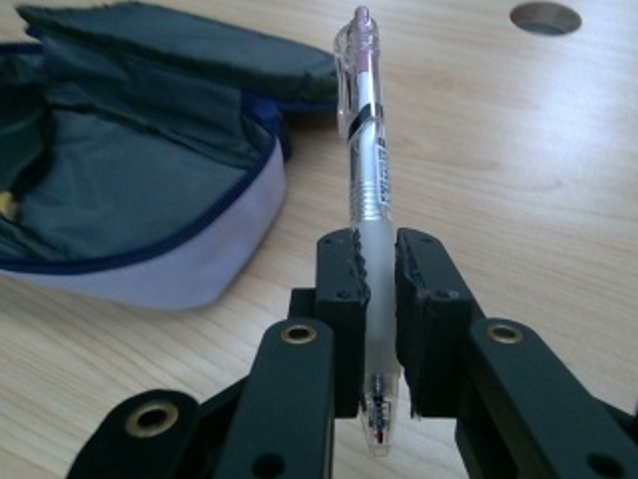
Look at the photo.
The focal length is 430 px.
The pen at pixel (371, 150) vs the spot at (14, 232): is the first one farther from the camera? Write 1 for yes and 0 for no.
Answer: 0
The spot at (216, 184) vs the spot at (278, 366): is the first one farther from the camera? Write 1 for yes and 0 for no.
Answer: 1
The spot at (144, 76) vs the spot at (98, 336): is the first one farther from the camera? Write 1 for yes and 0 for no.
Answer: 1
The spot at (100, 126) vs the spot at (343, 316): is the first one farther from the camera? Write 1 for yes and 0 for no.
Answer: 1
